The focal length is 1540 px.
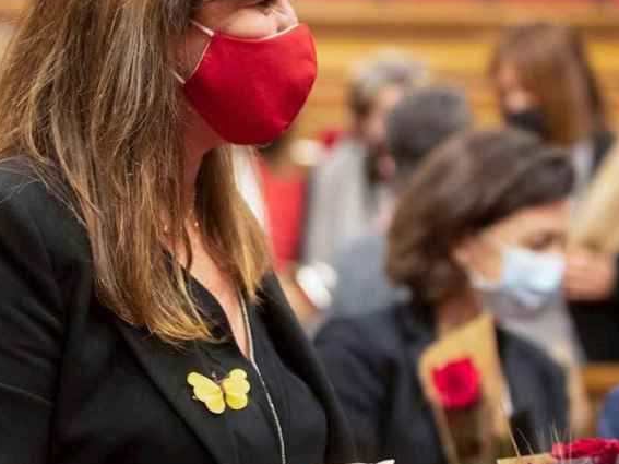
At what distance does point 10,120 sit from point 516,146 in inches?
76.6

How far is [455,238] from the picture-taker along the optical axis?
361cm

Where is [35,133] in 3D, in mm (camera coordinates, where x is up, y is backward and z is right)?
(123, -1941, -343)

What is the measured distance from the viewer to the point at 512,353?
11.6 ft

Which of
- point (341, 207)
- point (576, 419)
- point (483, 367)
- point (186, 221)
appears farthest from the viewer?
point (341, 207)

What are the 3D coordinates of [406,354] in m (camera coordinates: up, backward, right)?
(-0.27, -3.43, 0.22)

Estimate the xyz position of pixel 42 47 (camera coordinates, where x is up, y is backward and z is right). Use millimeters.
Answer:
(234, -1965, -339)

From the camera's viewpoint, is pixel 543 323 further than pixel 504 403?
Yes

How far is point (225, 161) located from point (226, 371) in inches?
14.7

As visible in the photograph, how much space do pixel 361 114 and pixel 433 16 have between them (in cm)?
300

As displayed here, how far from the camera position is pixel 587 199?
4.83m

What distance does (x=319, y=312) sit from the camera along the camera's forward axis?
4836 millimetres

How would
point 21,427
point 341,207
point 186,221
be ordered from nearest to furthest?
point 21,427 < point 186,221 < point 341,207

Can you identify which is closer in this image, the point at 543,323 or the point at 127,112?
the point at 127,112

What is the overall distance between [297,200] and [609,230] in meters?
1.43

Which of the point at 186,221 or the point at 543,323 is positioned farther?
the point at 543,323

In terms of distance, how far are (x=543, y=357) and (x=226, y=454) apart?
178 centimetres

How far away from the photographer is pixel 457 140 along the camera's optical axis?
3.74 metres

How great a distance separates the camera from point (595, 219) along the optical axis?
4740 millimetres

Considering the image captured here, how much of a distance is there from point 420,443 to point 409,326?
0.33m

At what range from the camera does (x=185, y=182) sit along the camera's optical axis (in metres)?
2.05

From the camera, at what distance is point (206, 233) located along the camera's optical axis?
2.17 metres

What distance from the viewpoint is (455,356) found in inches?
125
